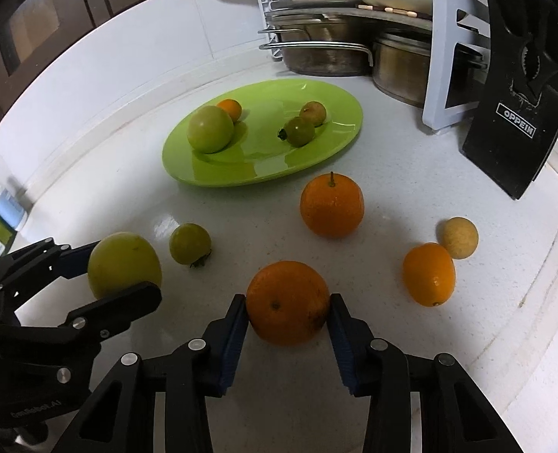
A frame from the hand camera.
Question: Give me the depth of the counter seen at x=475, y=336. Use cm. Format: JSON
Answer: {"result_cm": 9.4}

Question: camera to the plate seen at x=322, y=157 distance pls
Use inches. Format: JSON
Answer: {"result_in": 6.9}

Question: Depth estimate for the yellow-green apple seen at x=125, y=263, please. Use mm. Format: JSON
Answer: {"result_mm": 103}

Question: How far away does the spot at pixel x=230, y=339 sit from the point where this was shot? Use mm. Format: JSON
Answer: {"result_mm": 83}

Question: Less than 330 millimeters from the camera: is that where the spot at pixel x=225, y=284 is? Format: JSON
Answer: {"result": true}

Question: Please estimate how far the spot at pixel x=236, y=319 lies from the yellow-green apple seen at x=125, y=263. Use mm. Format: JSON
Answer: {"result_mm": 66}

